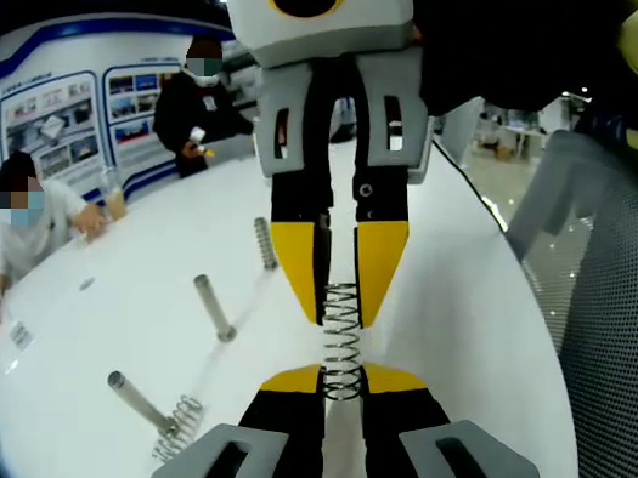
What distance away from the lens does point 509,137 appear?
371.4 centimetres

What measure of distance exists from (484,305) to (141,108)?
2.649 meters

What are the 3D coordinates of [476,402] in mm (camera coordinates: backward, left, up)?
(-109, -92, -98)

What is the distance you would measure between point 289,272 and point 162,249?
1.201 feet

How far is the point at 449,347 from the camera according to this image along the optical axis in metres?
0.152

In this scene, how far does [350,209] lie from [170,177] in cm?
238.7

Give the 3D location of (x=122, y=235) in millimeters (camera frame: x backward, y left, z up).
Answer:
(-493, 481, 10)

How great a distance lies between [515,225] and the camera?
256 mm

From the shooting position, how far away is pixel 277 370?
0.521 feet

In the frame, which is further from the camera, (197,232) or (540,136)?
(540,136)

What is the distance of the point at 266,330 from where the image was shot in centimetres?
19.6

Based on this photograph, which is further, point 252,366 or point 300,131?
point 252,366

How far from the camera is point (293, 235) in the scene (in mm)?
107

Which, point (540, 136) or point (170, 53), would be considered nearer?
point (170, 53)

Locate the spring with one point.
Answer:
[340, 340]

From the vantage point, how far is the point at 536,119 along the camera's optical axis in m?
3.339

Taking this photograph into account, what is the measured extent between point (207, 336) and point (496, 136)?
554.4cm

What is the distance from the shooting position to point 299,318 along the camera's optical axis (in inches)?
8.04
